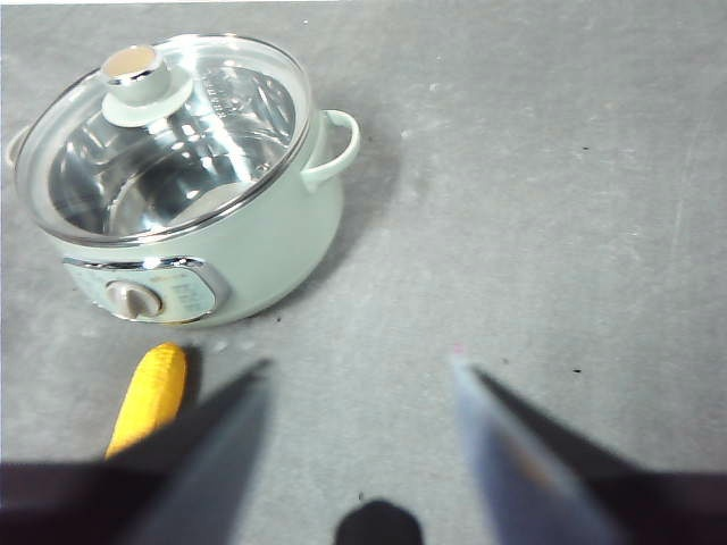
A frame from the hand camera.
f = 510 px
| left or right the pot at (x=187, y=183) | left |
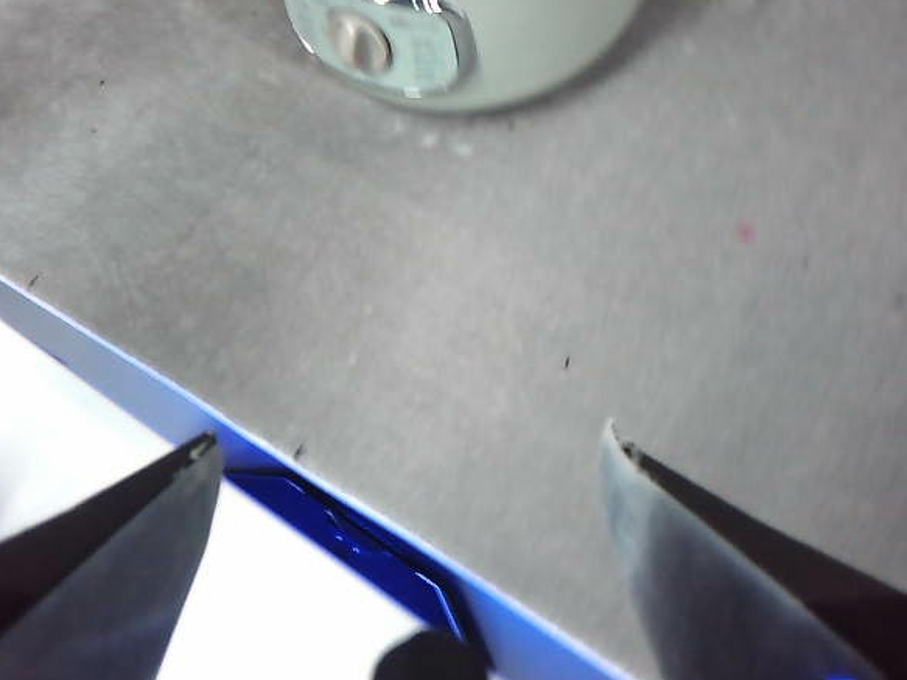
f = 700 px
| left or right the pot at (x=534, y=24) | right |
